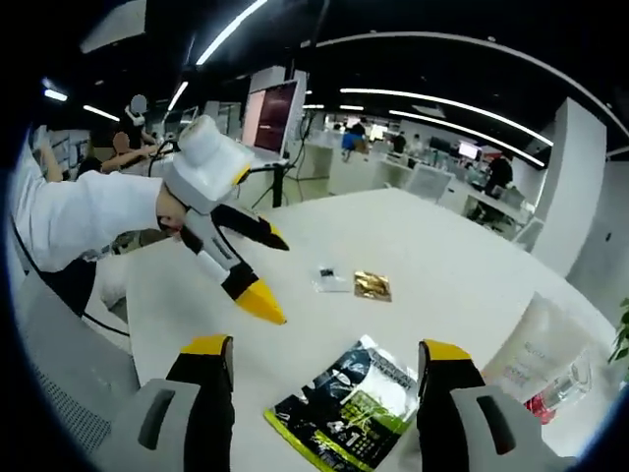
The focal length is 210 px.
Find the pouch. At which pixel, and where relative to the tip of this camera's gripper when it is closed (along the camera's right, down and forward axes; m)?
(352, 405), offset (0.015, 0.110, 0.039)

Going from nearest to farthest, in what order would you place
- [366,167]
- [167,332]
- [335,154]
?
[167,332] → [366,167] → [335,154]

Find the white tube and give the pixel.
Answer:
(536,342)

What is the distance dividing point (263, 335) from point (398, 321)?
0.629 ft

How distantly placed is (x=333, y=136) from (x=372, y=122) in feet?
6.64

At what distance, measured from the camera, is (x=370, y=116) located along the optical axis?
429.2 centimetres

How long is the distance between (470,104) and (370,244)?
469.3cm

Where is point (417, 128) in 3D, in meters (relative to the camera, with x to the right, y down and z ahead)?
(2.097, -2.725, 3.979)

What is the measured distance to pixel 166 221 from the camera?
164mm

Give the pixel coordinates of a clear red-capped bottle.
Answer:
(557, 389)

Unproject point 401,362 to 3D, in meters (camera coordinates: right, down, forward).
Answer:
(0.093, 0.147, 0.221)

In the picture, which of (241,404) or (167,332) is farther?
(167,332)

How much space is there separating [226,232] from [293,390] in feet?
1.20

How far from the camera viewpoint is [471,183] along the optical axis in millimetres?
2694

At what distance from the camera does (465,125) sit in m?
3.41

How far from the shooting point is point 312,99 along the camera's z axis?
4167mm

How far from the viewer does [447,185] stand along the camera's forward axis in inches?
65.28

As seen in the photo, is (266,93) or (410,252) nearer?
(410,252)

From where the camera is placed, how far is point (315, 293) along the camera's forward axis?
0.32m

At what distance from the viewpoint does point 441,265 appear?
44.2cm
